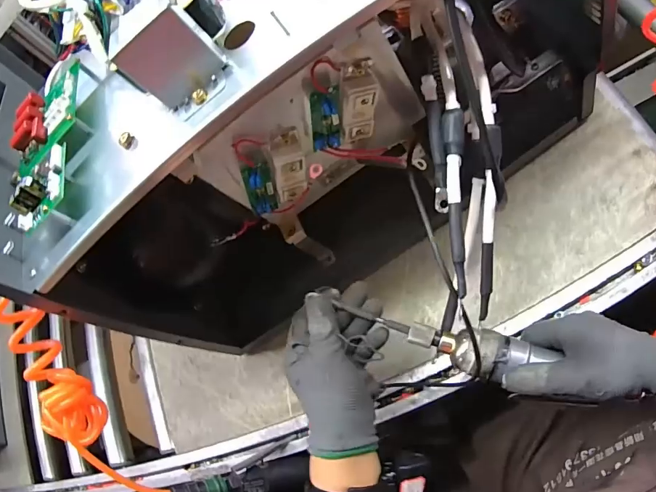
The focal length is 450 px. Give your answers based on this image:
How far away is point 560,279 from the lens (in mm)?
396

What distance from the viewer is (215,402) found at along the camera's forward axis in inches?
21.28

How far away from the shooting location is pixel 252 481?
1.441 feet

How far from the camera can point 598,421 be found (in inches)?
16.45

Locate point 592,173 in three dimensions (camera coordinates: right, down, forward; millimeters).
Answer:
(276, -71, 405)

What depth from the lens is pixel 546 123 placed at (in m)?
0.434

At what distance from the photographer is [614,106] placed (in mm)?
408

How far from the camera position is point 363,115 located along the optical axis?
36.2cm

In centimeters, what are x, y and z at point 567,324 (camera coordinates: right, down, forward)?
(19.7, 7.2, 33.4)

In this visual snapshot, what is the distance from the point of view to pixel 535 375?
0.999ft

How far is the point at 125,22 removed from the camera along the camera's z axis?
21.6 cm

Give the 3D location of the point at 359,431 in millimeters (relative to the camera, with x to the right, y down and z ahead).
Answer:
(21, 155, 348)
